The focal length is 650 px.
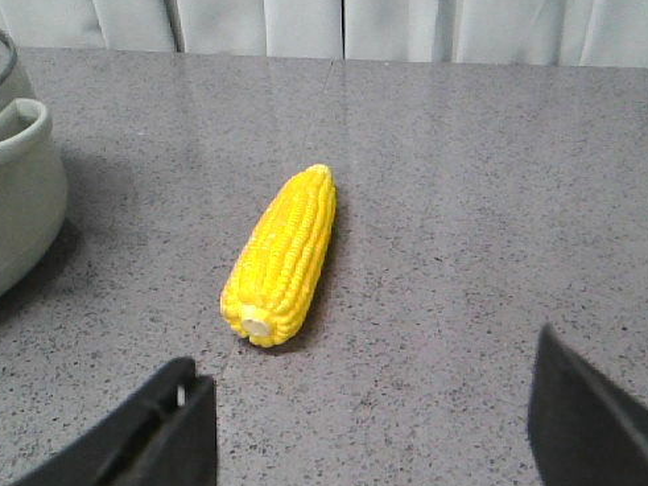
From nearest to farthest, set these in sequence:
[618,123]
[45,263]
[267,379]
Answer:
[267,379] → [45,263] → [618,123]

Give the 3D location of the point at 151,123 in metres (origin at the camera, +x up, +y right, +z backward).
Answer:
(0.115, -0.166, -0.634)

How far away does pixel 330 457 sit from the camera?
33.5cm

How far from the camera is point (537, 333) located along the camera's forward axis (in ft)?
1.309

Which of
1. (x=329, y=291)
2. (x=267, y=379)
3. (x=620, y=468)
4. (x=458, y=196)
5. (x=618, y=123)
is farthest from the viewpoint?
(x=618, y=123)

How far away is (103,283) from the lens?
1.474ft

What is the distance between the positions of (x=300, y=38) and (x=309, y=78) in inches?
2.71

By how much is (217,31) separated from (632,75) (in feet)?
1.536

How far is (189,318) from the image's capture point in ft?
1.376

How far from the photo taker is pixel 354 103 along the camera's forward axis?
25.82 inches

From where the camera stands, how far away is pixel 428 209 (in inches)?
19.88

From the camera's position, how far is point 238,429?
352 millimetres

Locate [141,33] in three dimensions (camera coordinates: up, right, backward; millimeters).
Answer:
(244, -212, -767)

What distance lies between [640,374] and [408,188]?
0.230 meters

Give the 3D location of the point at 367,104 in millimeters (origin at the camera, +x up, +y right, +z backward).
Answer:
(140, 44, -655)

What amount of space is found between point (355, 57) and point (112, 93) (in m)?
0.271

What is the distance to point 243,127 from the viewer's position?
24.57 inches

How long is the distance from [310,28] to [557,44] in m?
0.277

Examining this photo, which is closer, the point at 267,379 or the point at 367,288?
the point at 267,379

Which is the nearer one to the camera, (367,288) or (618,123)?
(367,288)

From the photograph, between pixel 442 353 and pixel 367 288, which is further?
pixel 367 288

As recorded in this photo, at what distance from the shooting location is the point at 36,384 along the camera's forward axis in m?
0.382

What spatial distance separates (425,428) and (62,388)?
20.4 cm
